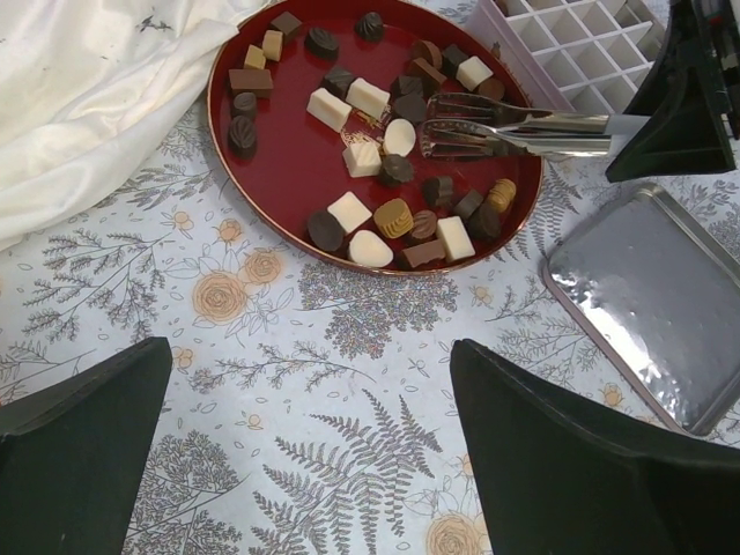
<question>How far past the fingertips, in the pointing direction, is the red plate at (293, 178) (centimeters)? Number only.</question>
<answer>25.0</answer>
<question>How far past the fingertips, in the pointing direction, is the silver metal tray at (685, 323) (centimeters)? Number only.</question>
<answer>17.3</answer>
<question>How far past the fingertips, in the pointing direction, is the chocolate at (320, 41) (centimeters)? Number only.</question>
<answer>38.7</answer>
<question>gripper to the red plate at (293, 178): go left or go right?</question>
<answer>left</answer>
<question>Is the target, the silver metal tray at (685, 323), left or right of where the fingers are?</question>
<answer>right</answer>
